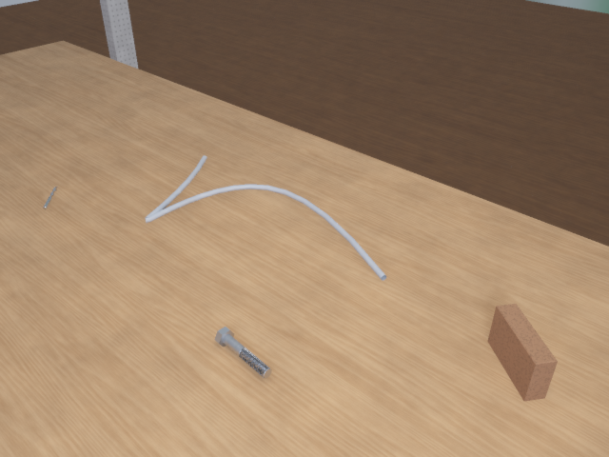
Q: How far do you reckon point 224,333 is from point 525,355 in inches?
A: 10.3
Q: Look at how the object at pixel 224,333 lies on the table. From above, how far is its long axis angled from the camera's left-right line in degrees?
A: 47
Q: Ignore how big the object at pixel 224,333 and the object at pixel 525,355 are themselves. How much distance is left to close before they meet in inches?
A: 8.0
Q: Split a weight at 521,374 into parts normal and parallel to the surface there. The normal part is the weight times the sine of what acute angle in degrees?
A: 0
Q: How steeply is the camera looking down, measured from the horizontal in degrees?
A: 34
